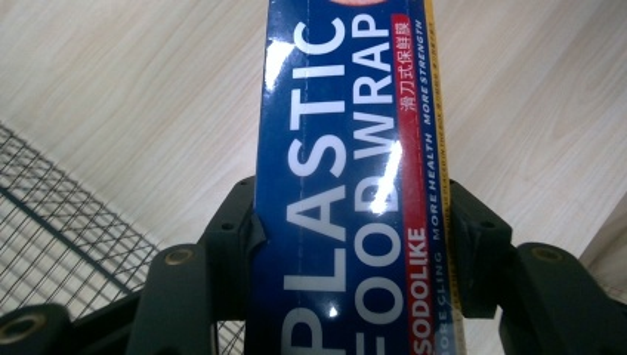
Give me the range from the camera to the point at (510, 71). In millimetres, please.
Somewhere near 263 mm.
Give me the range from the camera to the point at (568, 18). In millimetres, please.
Somewhere near 268 mm.
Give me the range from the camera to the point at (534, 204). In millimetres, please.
Somewhere near 257 mm.
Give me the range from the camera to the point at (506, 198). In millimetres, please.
Somewhere near 257 mm.
